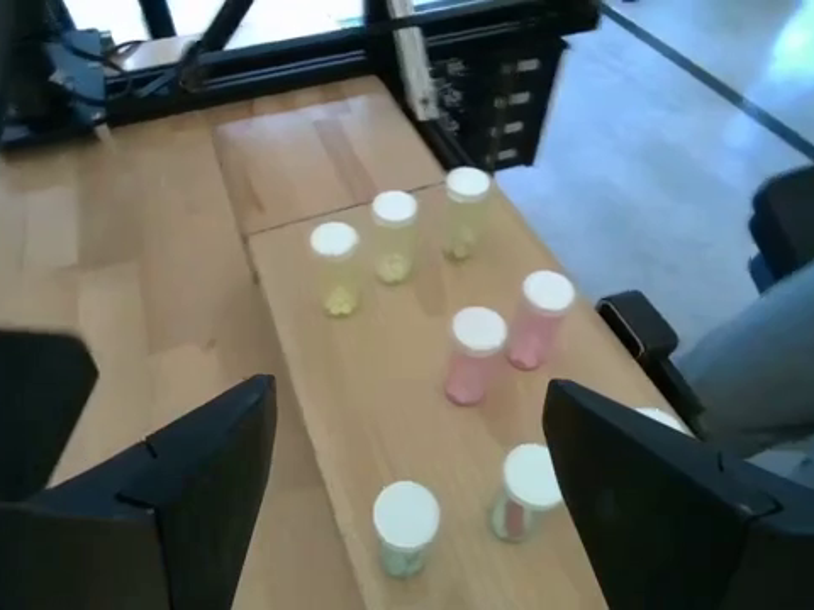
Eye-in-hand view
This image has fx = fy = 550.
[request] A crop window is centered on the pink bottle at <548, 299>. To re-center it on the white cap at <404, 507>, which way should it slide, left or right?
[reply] Left
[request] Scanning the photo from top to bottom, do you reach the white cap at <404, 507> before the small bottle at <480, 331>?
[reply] No
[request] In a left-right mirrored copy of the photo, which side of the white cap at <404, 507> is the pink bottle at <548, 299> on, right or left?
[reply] Left
